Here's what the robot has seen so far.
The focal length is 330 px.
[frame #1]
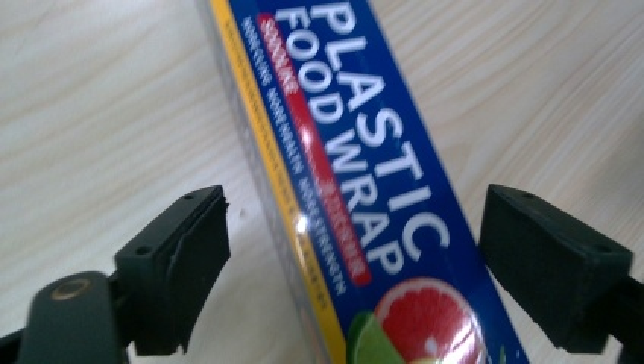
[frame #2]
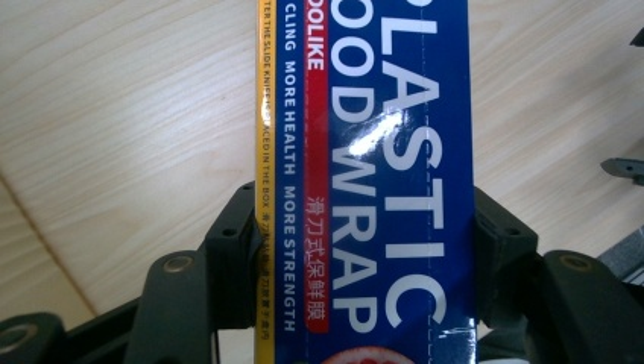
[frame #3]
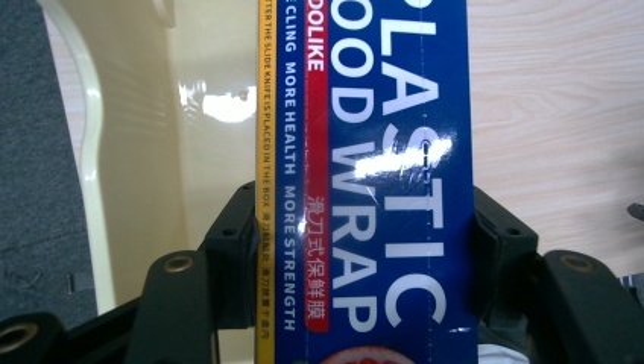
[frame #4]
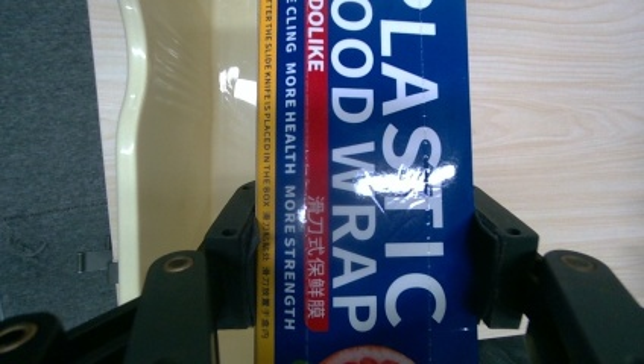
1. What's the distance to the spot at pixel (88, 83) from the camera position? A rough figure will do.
The depth is 94 cm.
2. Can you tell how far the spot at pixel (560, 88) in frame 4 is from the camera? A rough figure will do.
I'd say 36 cm.
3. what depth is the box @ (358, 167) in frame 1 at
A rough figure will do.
I'd say 9 cm.
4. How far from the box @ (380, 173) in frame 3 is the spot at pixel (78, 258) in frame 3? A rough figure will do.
It comes to 122 cm.
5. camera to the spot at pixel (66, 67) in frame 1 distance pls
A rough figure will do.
14 cm, roughly.
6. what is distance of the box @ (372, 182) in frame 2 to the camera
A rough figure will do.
The camera is 8 cm from the box @ (372, 182) in frame 2.
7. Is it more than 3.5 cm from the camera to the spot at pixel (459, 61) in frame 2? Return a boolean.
True
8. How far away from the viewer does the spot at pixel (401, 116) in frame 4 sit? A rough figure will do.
Somewhere near 8 cm.
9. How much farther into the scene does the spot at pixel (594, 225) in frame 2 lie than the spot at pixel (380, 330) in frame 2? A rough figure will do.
About 23 cm.
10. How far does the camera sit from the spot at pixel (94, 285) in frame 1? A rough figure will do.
Approximately 6 cm.
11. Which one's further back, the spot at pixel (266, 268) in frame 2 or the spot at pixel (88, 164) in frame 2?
The spot at pixel (88, 164) in frame 2 lies farther out.
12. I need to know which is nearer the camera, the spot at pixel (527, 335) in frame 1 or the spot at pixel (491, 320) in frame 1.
the spot at pixel (491, 320) in frame 1
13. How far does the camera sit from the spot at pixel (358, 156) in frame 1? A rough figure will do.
Roughly 9 cm from the viewpoint.
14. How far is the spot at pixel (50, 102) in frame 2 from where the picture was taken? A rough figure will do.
About 21 cm.
